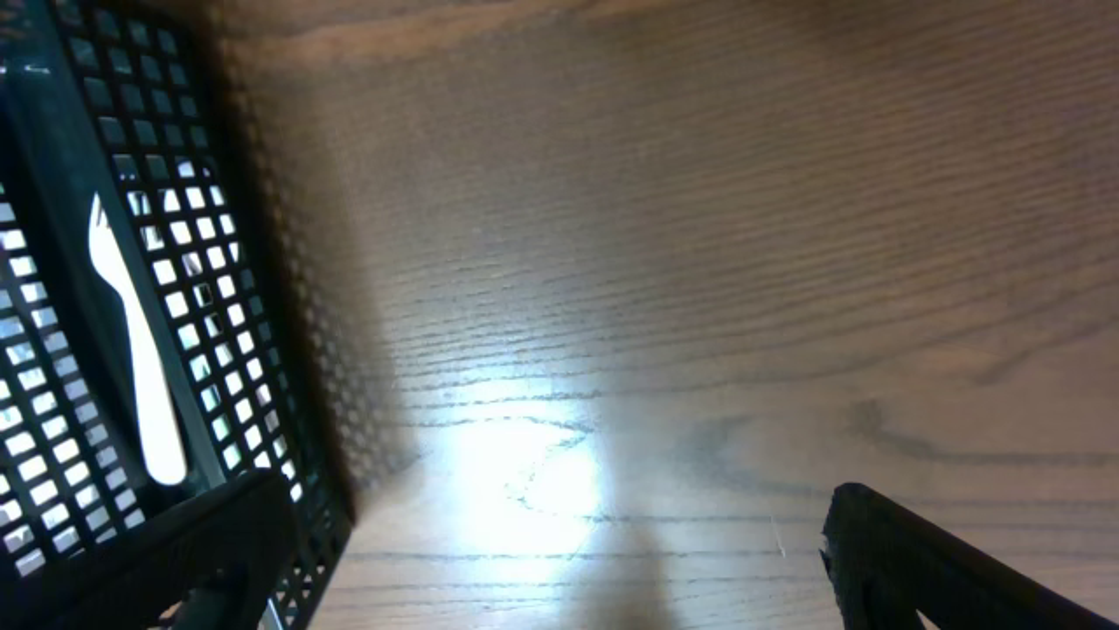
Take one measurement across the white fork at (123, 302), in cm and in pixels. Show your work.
Actual size ≈ 14.9 cm
Edge pixels: (96, 196), (172, 484)
Size in the image = √((172 − 96)² + (484 − 196)²) = 298 px
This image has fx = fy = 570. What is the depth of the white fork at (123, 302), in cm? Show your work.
Depth = focal length × actual size ÷ size in the image = 570 × 14.9 ÷ 298 = 28.5 cm
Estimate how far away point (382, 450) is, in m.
0.291
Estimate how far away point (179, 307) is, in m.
0.201
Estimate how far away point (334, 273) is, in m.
0.267
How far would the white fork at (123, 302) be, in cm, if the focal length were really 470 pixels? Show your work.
Depth = focal length × actual size ÷ size in the image = 470 × 14.9 ÷ 298 = 23.5 cm
